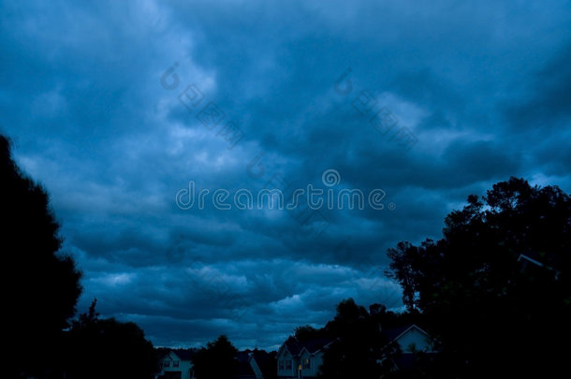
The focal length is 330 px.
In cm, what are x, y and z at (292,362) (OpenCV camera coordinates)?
(138, 3395, 6506)

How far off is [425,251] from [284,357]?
36.3 meters

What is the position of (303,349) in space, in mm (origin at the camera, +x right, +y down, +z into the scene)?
(3410, 29900, 62000)

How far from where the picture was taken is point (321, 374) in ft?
66.1

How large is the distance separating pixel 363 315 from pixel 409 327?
33.5m

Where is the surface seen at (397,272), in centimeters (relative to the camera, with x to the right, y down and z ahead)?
(2372, 1766, 7038)

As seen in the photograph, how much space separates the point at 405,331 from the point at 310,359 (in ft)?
67.2

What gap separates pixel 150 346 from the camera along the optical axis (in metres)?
73.1

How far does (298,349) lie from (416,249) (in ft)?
103

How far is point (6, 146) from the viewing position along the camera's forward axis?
59.8 feet

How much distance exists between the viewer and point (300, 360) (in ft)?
209

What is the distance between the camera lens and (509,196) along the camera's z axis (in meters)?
54.2

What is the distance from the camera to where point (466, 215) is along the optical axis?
2296 inches

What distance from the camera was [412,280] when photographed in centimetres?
6856

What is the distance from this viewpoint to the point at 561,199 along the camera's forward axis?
1944 inches

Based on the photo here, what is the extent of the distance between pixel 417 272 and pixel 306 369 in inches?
1144

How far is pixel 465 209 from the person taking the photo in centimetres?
5847
